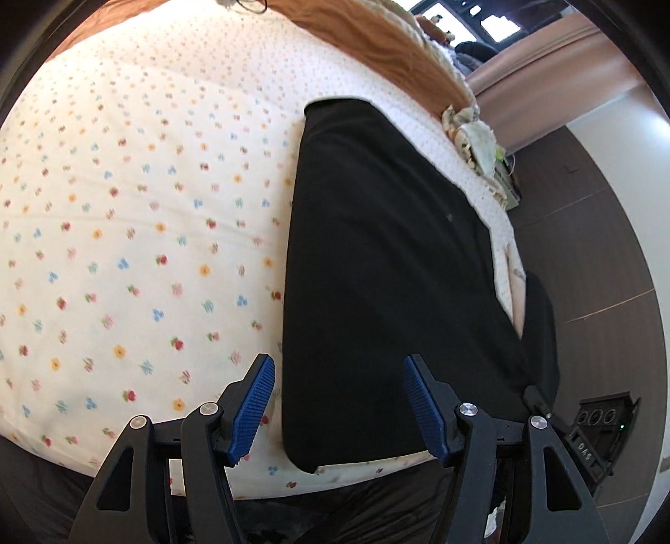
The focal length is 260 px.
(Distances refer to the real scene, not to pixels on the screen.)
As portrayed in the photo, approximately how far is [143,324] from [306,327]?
0.104 meters

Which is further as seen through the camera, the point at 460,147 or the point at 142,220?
the point at 460,147

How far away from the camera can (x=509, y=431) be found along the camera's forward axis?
0.204 ft

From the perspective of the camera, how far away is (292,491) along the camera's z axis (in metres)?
0.149

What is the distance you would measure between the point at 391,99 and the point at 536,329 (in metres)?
0.629

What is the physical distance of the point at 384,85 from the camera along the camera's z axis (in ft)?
1.690

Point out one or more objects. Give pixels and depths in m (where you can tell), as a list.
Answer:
- flowered bed sheet (126, 234): 0.126 m
- dark floor (599, 234)
- black garment (390, 268)

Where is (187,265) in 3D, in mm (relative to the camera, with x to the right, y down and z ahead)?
(-100, -18, 152)

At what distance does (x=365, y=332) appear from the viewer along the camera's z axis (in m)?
0.166

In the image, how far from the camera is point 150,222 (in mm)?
139

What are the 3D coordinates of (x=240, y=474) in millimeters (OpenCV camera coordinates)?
(-64, 122, 130)

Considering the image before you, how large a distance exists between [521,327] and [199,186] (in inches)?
23.73

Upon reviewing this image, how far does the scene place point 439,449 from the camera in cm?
6.4

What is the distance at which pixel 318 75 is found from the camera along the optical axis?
0.348m

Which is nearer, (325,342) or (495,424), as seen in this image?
(495,424)

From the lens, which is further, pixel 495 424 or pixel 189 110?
pixel 189 110

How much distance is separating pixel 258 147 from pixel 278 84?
0.168 m

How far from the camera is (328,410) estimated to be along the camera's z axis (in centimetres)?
14.2
